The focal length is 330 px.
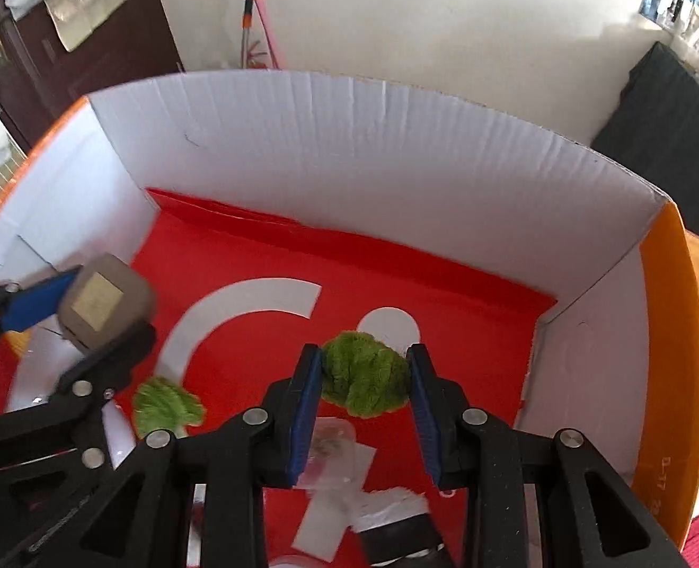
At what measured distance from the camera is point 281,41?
0.981 m

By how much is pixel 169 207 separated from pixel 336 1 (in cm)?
106.9

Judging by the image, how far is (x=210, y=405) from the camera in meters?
0.155

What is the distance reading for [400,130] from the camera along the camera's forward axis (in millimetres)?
102

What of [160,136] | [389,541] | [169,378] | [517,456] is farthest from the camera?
[169,378]

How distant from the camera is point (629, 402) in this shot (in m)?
0.076

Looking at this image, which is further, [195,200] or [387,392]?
[195,200]

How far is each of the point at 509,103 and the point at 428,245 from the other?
45.92 inches

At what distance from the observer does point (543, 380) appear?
0.474ft

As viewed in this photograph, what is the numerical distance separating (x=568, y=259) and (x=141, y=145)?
0.729 ft

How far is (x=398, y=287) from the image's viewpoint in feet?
0.571

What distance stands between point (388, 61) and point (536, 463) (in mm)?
1240

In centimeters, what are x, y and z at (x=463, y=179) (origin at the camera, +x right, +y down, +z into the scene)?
(4.2, -3.8, 11.1)

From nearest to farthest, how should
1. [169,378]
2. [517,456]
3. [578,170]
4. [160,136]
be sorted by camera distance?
[517,456]
[578,170]
[160,136]
[169,378]

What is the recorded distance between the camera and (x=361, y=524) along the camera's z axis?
0.120 meters

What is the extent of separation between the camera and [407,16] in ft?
2.579

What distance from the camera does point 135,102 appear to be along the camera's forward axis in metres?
0.115

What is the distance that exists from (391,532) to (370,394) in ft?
0.223

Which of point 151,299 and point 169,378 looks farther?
point 169,378

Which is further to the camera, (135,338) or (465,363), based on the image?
(465,363)

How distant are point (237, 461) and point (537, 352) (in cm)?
15.5

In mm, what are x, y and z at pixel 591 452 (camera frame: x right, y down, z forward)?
(58, 42, 56)

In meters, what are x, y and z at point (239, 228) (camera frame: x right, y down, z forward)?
(-0.065, -0.032, 0.183)
